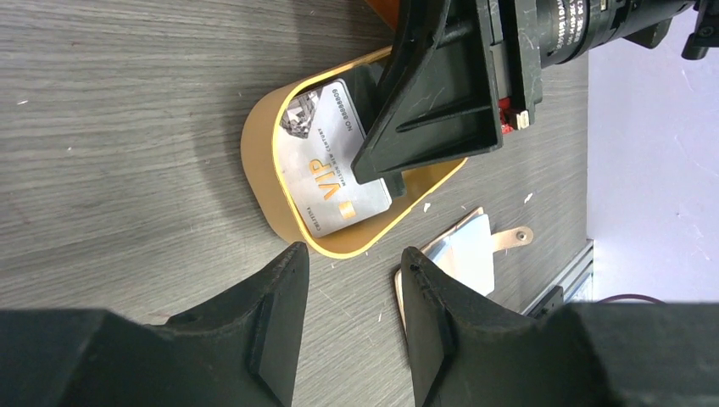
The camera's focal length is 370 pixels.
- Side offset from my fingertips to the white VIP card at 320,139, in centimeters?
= 1.9 left
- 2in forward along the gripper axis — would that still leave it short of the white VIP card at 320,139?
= yes
